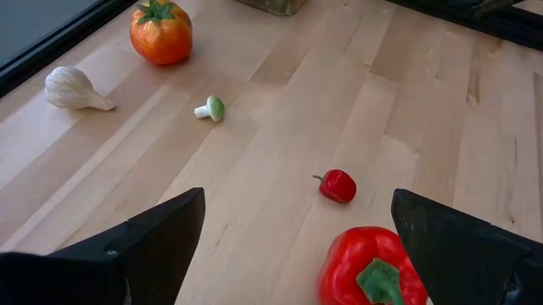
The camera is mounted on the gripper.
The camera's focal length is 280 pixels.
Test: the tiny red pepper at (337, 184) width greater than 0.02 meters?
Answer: yes
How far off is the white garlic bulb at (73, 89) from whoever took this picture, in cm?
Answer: about 29.6 centimeters
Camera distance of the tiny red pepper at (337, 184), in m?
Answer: about 0.276 meters
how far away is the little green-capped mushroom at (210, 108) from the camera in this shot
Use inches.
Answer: about 12.3 inches
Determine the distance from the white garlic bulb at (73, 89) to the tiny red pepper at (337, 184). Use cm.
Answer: about 30.0 centimeters
